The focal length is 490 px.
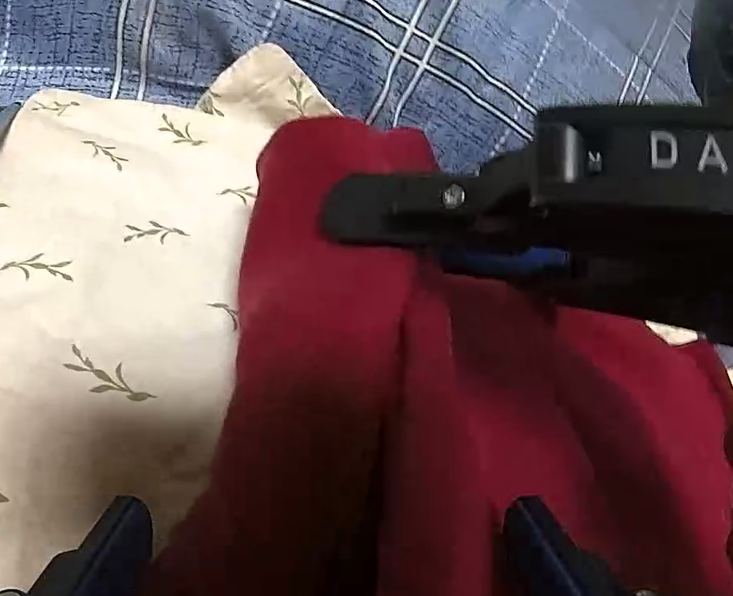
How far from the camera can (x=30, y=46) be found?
195 millimetres

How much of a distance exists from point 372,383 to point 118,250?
0.103 m

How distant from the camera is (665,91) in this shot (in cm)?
29.1

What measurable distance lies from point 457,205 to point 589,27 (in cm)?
25.7

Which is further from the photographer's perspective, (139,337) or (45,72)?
(45,72)

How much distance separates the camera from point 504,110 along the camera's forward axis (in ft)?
0.880

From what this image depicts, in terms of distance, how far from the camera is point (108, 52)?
8.26 inches

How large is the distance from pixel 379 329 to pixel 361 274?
0.015m

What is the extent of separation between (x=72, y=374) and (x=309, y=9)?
205mm

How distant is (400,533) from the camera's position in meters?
0.090

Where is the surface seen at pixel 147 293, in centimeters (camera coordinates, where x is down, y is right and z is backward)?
(-0.3, -6.8, -14.3)

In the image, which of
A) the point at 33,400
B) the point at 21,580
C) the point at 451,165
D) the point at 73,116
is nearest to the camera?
the point at 21,580

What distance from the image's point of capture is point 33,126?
0.175 meters

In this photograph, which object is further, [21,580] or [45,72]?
[45,72]

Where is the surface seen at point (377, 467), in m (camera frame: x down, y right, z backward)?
(0.035, 0.003, -0.099)

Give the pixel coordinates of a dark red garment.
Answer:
[432,451]

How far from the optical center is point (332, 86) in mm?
243

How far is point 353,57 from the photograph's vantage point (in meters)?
0.236

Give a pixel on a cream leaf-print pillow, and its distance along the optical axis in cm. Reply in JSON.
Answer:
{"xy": [33, 340], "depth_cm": 10.7}
